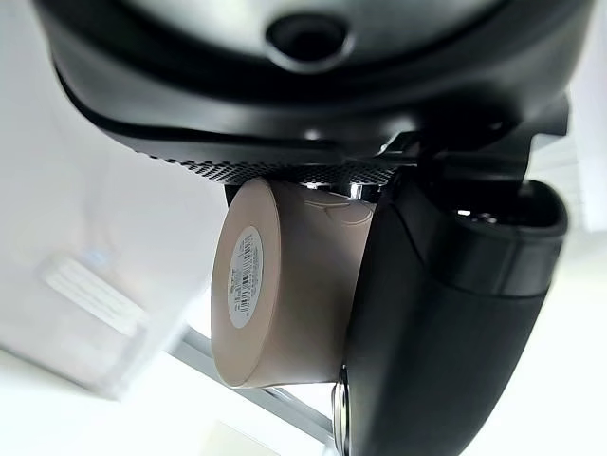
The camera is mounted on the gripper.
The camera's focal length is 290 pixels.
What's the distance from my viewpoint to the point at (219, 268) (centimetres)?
~11.2 cm
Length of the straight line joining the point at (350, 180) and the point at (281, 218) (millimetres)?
~27 mm
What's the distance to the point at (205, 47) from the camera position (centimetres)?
~4.3 cm
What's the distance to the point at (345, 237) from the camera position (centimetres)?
~8.6 cm
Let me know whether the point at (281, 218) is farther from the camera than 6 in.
no
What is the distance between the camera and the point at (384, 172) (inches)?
~3.2 in
